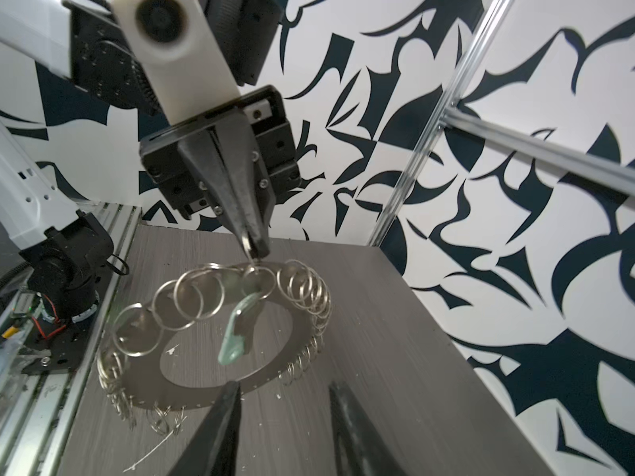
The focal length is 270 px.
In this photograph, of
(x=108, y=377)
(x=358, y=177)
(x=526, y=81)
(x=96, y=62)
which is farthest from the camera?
(x=358, y=177)

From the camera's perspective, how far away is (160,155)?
0.157m

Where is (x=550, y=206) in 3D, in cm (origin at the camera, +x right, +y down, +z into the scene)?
(44.0, -5.5, 56.5)

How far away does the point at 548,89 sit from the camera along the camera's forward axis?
1.919ft

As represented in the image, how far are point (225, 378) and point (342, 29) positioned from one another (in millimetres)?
682

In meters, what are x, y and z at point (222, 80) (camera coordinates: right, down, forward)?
(-0.060, -0.091, 0.160)

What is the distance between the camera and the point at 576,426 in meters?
0.500

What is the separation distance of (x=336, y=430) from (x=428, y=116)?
845 millimetres

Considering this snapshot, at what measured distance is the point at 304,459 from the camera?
0.352 m

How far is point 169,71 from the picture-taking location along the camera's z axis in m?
0.138

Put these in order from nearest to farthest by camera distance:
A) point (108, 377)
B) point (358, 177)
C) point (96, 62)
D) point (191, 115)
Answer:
1. point (108, 377)
2. point (191, 115)
3. point (96, 62)
4. point (358, 177)

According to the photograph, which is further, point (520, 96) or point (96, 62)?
point (520, 96)

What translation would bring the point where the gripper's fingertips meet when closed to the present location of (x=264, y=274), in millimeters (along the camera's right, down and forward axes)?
(-17, -33, 44)

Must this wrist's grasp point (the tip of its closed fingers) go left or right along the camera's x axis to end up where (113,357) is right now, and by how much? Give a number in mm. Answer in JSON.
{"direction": "left", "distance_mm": 87}

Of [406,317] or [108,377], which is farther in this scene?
[406,317]

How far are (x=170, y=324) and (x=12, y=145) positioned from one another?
0.351m

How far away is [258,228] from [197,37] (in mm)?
92

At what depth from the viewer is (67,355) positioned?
324mm

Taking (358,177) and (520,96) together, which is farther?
(358,177)

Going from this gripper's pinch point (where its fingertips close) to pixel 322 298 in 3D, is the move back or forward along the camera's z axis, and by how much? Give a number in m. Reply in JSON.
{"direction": "forward", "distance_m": 0.062}

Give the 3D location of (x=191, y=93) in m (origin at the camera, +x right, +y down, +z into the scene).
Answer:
(-0.078, -0.083, 0.156)

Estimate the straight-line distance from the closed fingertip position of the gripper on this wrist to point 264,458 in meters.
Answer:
0.327

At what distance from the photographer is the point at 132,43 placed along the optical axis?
0.365 ft

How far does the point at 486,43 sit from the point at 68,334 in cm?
100.8

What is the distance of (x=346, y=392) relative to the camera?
3.32 inches

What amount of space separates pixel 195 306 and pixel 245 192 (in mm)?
61

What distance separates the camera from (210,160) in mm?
150
